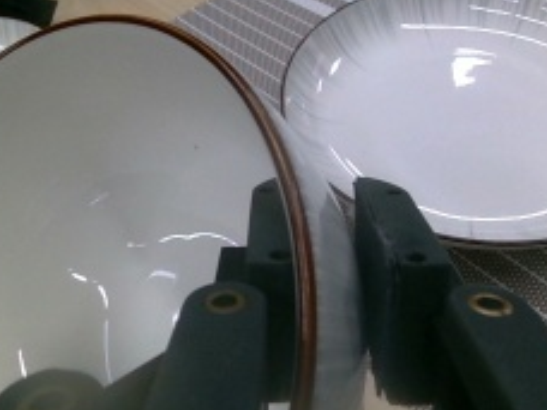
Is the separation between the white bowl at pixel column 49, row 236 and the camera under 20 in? yes
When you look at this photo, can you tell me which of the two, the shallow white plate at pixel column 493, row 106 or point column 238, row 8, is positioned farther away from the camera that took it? point column 238, row 8
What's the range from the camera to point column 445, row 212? 227 mm
